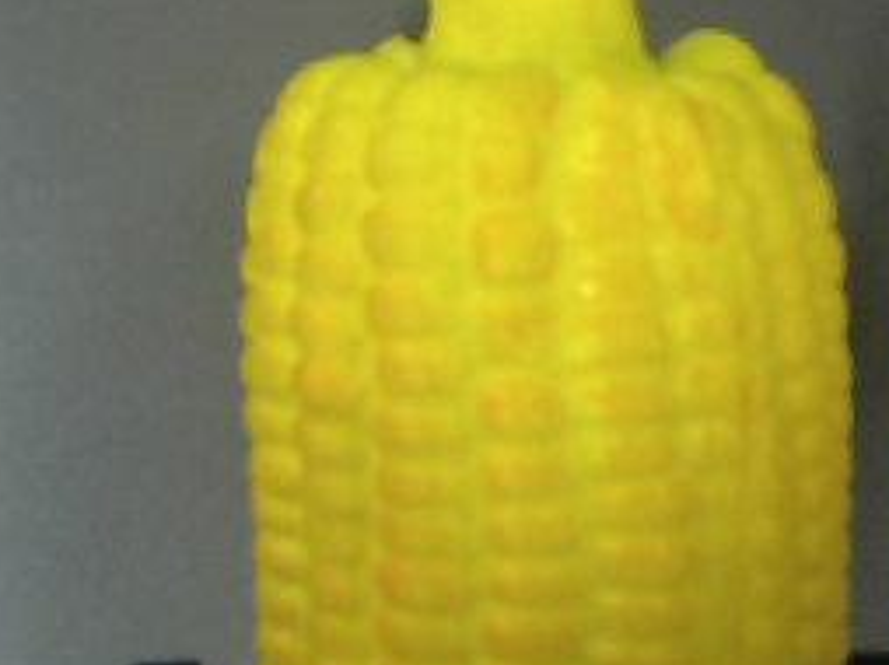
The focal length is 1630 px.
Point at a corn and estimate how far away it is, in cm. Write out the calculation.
Position in the image: (551, 362)
Edges: (253, 462), (848, 462)
Span in pixels = 848 - 253 = 595 px
True span ≈ 4.6 cm
Distance = focal length * true span / span in pixels = 1630 * 4.6 / 595 = 12.6 cm
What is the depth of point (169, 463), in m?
0.17
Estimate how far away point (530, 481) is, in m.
0.12
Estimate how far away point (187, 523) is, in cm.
16.6
